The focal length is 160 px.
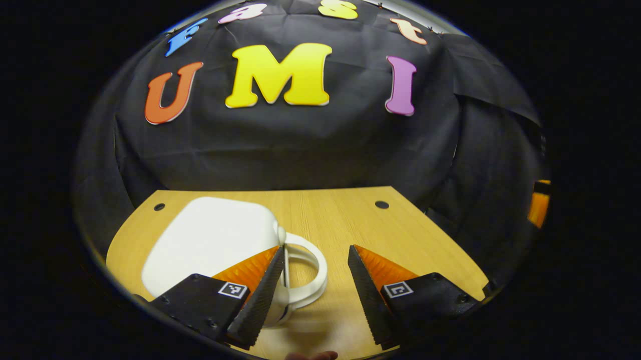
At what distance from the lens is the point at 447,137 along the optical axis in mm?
587

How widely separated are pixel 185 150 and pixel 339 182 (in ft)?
2.083

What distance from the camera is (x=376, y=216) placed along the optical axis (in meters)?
0.468

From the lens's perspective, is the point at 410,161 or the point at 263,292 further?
the point at 410,161

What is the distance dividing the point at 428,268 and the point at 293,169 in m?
0.553

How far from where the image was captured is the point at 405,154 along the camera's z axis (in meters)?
0.622

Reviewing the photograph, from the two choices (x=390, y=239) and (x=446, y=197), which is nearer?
(x=390, y=239)

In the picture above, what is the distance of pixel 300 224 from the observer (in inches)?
16.62

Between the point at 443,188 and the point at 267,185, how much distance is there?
34.88 inches

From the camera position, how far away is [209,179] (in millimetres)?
507

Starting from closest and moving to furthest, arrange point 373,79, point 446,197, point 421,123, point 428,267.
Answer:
point 428,267 → point 373,79 → point 421,123 → point 446,197

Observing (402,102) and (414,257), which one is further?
(402,102)

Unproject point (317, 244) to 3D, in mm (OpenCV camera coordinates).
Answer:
(-6, 172, 356)

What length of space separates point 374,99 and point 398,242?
546 millimetres

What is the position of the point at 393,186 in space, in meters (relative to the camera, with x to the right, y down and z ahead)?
(0.350, 0.026, 0.698)

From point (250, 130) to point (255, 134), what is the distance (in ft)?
0.083

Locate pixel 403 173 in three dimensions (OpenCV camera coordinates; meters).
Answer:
(0.393, -0.044, 0.671)

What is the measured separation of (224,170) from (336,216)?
436mm

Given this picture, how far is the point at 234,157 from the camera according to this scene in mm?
494

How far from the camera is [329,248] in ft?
1.137

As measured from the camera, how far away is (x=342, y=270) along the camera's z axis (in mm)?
284

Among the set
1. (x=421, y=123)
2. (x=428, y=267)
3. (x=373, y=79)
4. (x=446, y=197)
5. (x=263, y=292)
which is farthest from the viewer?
(x=446, y=197)

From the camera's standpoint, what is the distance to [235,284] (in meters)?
0.063
